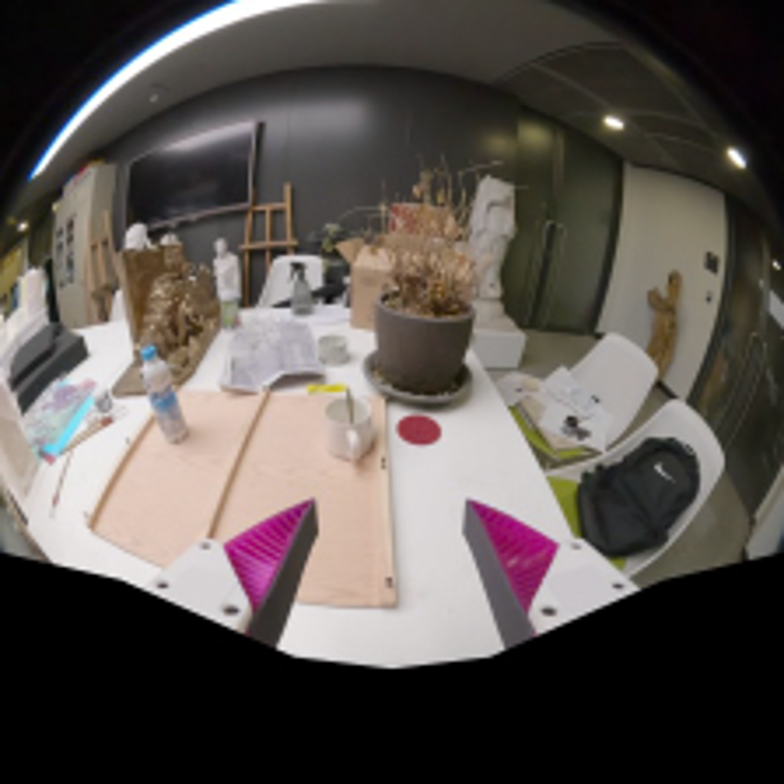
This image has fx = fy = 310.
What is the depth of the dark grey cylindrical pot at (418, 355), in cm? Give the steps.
Actual span ≈ 18.4 cm
Edge pixels: (381, 343), (464, 355)
Apparent span = sqrt((464 - 381)^2 + (355 - 343)^2) = 84 px
Distance = focal length * actual span / apparent span = 310 * 18.4 / 84 = 67.9 cm
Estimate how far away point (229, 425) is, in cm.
57.6
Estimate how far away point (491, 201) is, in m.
1.90
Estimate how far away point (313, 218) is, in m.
2.24
